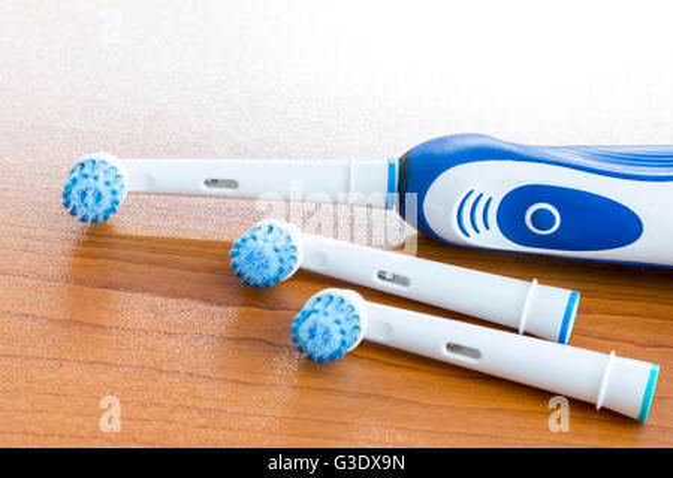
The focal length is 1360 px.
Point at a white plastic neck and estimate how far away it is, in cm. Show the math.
Position in the image: (266, 179)
Endpoints: (126, 174), (395, 182)
Apparent size = sqrt((395 - 126)^2 + (182 - 174)^2) = 269 px
True size ≈ 6.1 cm
Depth = focal length * true size / apparent size = 1360 * 6.1 / 269 = 30.8 cm
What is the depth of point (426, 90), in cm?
41.1
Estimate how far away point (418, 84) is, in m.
0.416
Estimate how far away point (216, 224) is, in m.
0.321
